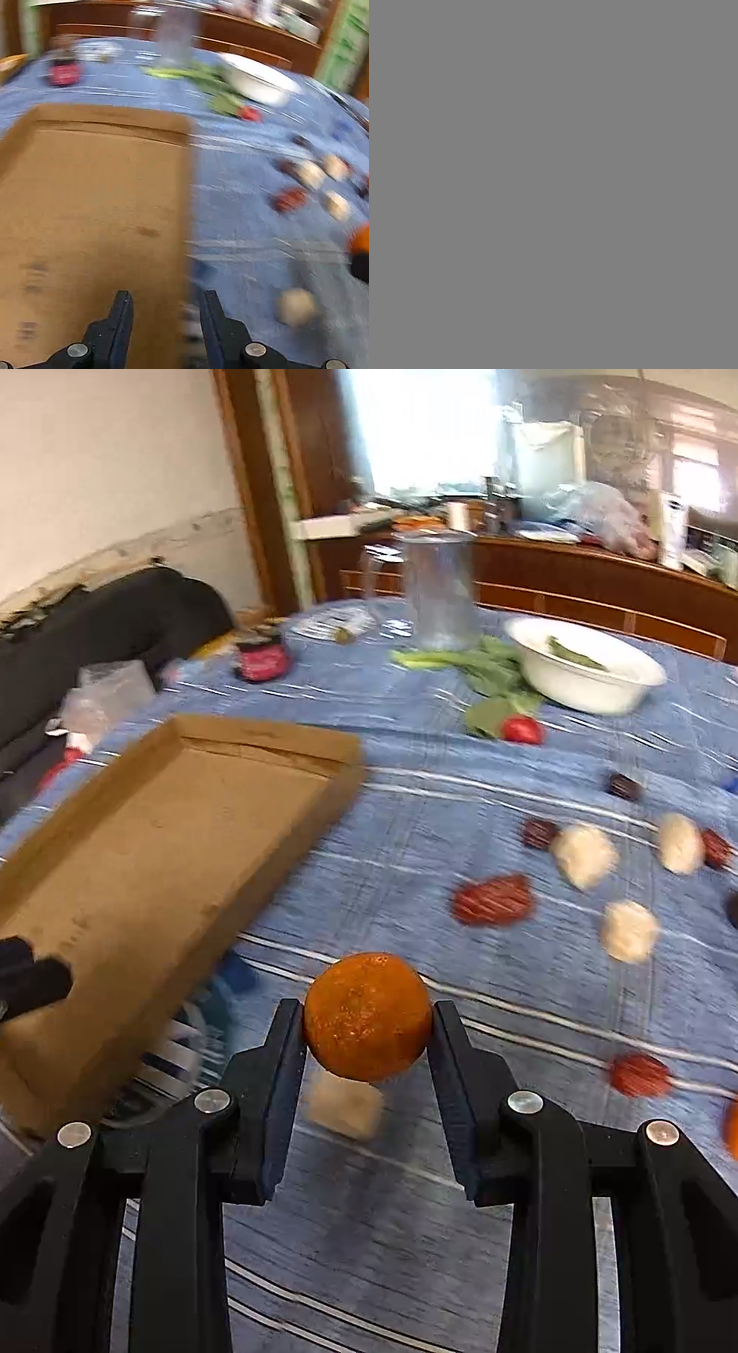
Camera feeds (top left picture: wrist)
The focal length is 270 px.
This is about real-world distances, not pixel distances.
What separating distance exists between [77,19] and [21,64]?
12.64 inches

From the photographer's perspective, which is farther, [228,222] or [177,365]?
[228,222]

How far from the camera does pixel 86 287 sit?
7.08 inches

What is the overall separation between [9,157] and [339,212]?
388mm

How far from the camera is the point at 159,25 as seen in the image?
437 mm

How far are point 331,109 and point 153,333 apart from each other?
23.86 inches

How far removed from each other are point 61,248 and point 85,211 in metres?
0.044

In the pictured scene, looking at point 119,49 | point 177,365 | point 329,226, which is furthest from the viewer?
point 119,49

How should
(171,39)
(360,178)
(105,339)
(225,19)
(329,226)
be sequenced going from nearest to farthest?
(105,339) < (329,226) < (360,178) < (171,39) < (225,19)

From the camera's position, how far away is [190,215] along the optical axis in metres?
0.252

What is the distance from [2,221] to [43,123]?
15.4cm

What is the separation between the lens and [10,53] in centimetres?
112.2

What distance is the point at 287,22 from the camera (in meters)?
0.901

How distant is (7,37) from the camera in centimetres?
105.5

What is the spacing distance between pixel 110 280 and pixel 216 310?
122 millimetres

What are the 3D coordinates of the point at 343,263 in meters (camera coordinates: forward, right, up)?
(0.244, 0.172, -0.077)

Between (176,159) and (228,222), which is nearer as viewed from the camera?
(228,222)

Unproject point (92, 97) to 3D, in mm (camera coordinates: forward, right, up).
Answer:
(388, -139, 139)

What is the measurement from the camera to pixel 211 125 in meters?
0.370

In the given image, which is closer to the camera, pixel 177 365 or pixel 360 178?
pixel 177 365

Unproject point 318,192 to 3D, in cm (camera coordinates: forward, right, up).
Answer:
(32.0, 17.4, -0.5)

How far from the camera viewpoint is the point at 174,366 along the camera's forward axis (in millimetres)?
133

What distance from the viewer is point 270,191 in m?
0.299
